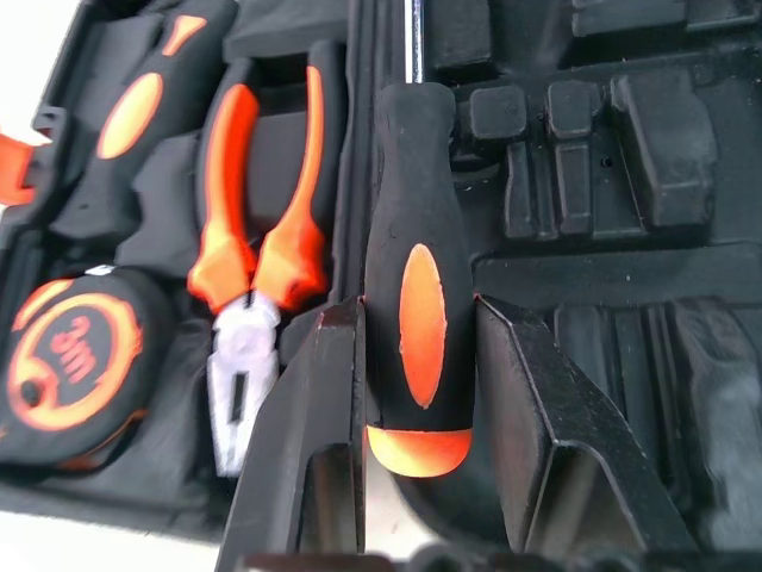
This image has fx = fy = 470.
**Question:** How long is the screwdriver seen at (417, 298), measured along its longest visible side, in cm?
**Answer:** About 8.0 cm, I think.

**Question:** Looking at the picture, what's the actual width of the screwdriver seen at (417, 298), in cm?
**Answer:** It measures about 2.0 cm.

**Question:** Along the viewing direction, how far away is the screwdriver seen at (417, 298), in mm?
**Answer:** 85 mm from the camera.

